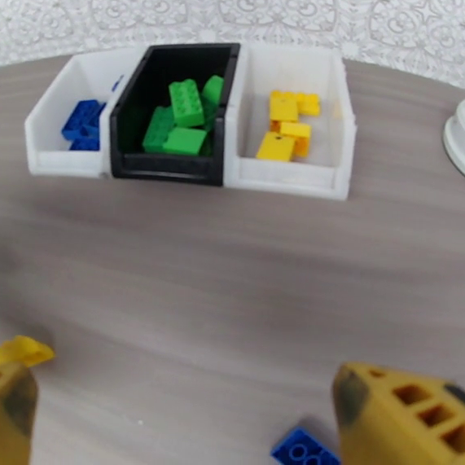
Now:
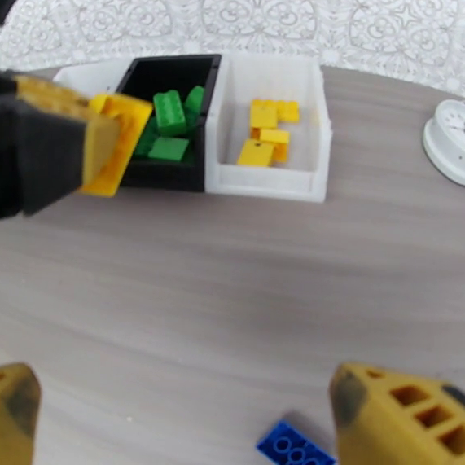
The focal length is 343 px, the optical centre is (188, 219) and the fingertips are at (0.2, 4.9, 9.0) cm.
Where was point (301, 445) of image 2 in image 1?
[317, 452]
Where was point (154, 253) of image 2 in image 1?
[169, 250]
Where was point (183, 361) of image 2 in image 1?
[195, 363]
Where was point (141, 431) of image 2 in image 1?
[152, 434]
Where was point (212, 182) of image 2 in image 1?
[232, 176]
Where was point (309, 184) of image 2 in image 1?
[332, 181]
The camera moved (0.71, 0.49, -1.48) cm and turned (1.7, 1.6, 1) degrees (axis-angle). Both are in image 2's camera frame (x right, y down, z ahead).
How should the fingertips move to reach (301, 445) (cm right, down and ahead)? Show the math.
Same point in image 1: (317, 452)
Lens distortion: too large to triangulate
Depth ~ 20.9 cm
Right of the camera ~ 9.0 cm
Down from the camera ~ 17.8 cm
From the fingertips = (right, down, depth) - fingertips = (9.0, 17.8, 20.9) - (0.2, 4.9, 9.0) = (8.8, 12.9, 11.9) cm
If I closed now, would that point be between the fingertips? no
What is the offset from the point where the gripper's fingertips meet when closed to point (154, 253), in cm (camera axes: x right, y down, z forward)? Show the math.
Same point in image 1: (169, 250)
Lens distortion: small
Corrected for the turn = (169, 250) rotated by (-1.7, -1.6, -1) degrees = (160, 261)
Disparity in y = 261 - 253 = 8 px, too small to triangulate
Depth ~ 34.5 cm
Right of the camera = (x - centre x) * depth / focal length = (154 - 188) * 34.5 / 343 = -3.4 cm
Down from the camera = (y - centre y) * depth / focal length = (253 - 219) * 34.5 / 343 = 3.4 cm
From the fingertips = (right, down, depth) - fingertips = (-3.4, 3.4, 34.5) - (0.2, 4.9, 9.0) = (-3.6, -1.5, 25.5) cm
If I closed now, would that point be between the fingertips? no
